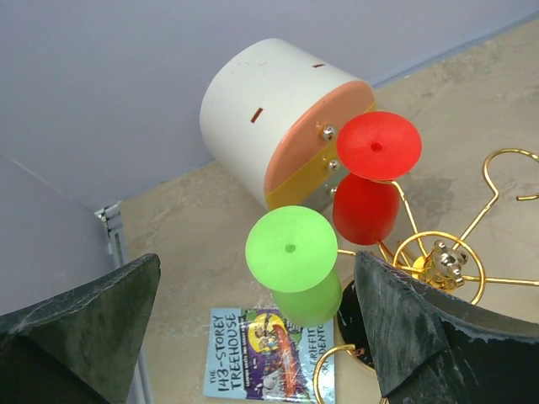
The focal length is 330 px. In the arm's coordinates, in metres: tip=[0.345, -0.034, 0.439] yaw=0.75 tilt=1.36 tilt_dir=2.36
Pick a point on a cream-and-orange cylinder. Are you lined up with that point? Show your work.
Cream-and-orange cylinder: pixel (278, 104)
Where the gripper would land, going straight down: (317, 353)
Gap right in the picture ≈ -0.012 m
Gap up in the picture ≈ 0.268 m
Picture right, in the arm's axes = (cos(yaw), sin(yaw)) = (cos(0.75), sin(0.75)) = (0.732, 0.682)
Picture up, in the arm's axes = (-sin(yaw), cos(yaw)) = (-0.682, 0.732)
Move = gap right × picture right + gap up × picture up = -0.012 × (0.732, 0.682) + 0.268 × (-0.682, 0.732) = (-0.192, 0.188) m
Target = tip + move = (0.345, -0.034) + (-0.192, 0.188) = (0.153, 0.154) m
Distance to move = √((-0.192)² + 0.188²) = 0.269 m
Lined up (within 0.02 m)? 0.269 ≥ 0.02, so no
